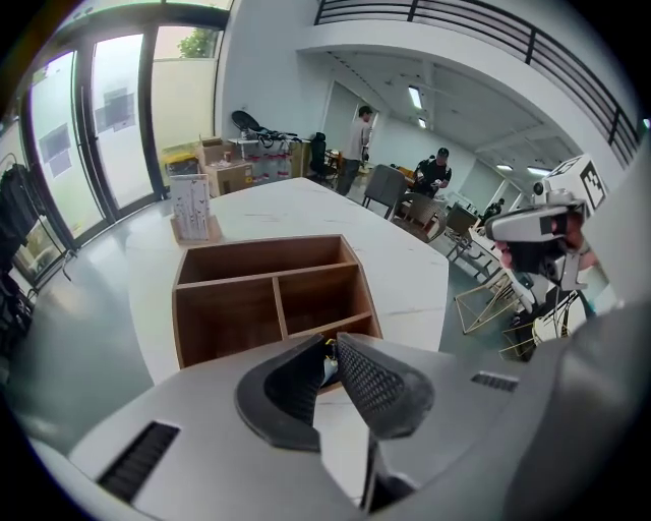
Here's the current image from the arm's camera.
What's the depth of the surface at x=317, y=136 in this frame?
Around 2.851 meters.
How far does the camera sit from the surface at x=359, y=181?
It's roughly 4.167 meters from the lens.
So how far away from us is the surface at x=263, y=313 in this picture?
It's about 0.179 meters away.
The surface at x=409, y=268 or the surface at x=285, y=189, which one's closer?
The surface at x=409, y=268 sits closer.
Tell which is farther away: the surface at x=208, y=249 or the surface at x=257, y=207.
the surface at x=257, y=207
